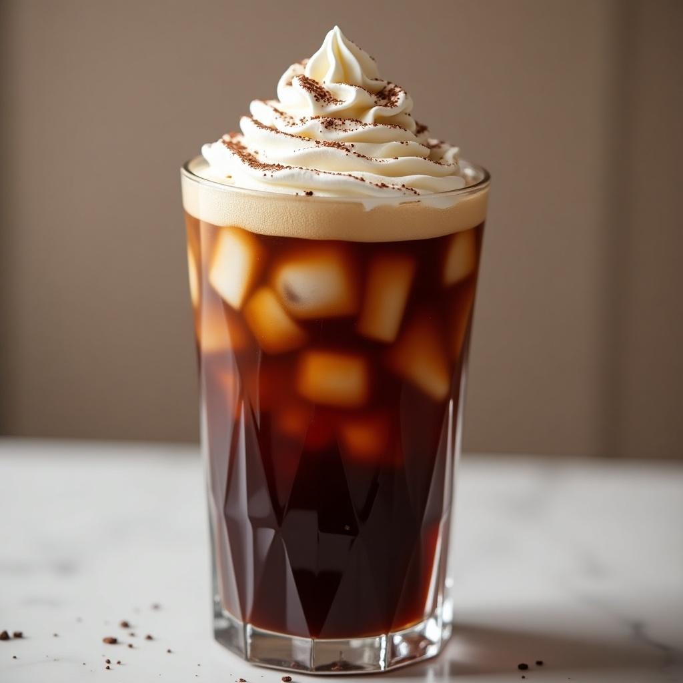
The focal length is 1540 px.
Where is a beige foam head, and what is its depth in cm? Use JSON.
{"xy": [335, 211], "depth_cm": 42.7}
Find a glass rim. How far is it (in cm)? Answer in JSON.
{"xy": [355, 198], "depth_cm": 42.7}
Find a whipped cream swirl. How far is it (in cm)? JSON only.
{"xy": [335, 135], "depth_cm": 44.5}
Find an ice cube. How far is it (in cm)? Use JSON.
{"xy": [317, 282], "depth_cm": 43.4}
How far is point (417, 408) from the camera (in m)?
0.455
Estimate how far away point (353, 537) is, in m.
0.459
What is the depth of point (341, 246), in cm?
43.0
